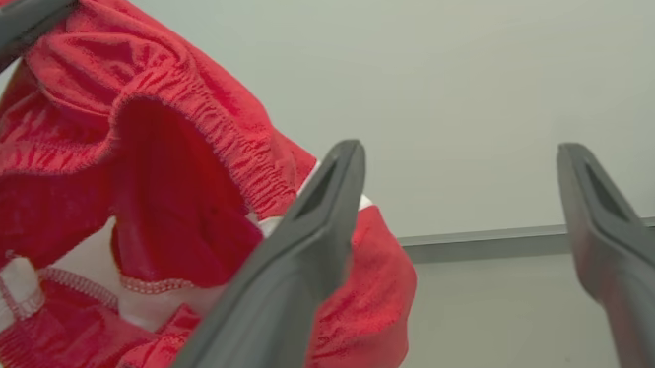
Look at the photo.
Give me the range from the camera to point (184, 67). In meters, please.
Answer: I'd estimate 0.167 meters.
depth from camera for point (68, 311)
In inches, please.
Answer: Maybe 8.2 inches.
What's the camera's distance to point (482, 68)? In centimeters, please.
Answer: About 71.7 centimeters from the camera.
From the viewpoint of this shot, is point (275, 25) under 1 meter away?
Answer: Yes
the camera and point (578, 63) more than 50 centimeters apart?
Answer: Yes
